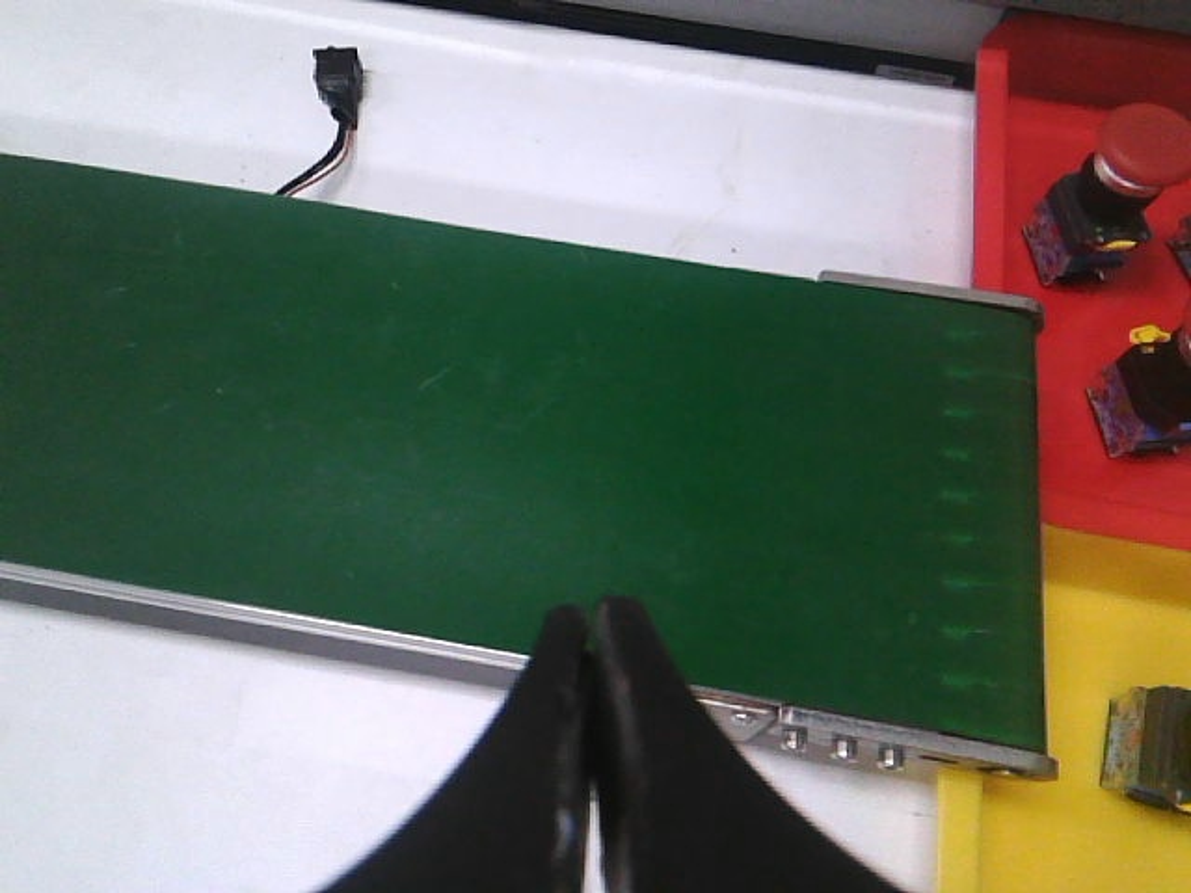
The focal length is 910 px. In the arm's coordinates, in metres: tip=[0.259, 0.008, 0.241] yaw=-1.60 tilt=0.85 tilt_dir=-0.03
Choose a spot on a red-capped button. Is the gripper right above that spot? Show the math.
Red-capped button: at (1143, 134)
Where the gripper would land: (615, 810)
Gap right in the picture: about 0.201 m
Gap up in the picture: about 0.227 m
Picture right, in the arm's axes = (cos(yaw), sin(yaw)) = (cos(-1.60), sin(-1.60)) = (-0.029, -1.000)
Picture up, in the arm's axes = (-sin(yaw), cos(yaw)) = (1.000, -0.029)
Move = gap right * picture right + gap up * picture up = 0.201 * (-0.029, -1.000) + 0.227 * (1.000, -0.029) = (0.221, -0.208) m
New position = tip + move = (0.259, 0.008) + (0.221, -0.208) = (0.480, -0.200) m
Distance to move = sqrt(0.221^2 + (-0.208)^2) = 0.303 m
Lined up (within 0.02 m)? 0.303 >= 0.02, so no
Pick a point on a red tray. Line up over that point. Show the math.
Red tray: at (1052, 73)
Where the gripper would land: (615, 810)
Gap right in the picture: about 0.214 m
Gap up in the picture: about 0.322 m
Picture right, in the arm's axes = (cos(yaw), sin(yaw)) = (cos(-1.60), sin(-1.60)) = (-0.029, -1.000)
Picture up, in the arm's axes = (-sin(yaw), cos(yaw)) = (1.000, -0.029)
Move = gap right * picture right + gap up * picture up = 0.214 * (-0.029, -1.000) + 0.322 * (1.000, -0.029) = (0.316, -0.223) m
New position = tip + move = (0.259, 0.008) + (0.316, -0.223) = (0.575, -0.215) m
Distance to move = sqrt(0.316^2 + (-0.223)^2) = 0.387 m
Lined up to begin with (within 0.02 m)? 0.387 >= 0.02, so no
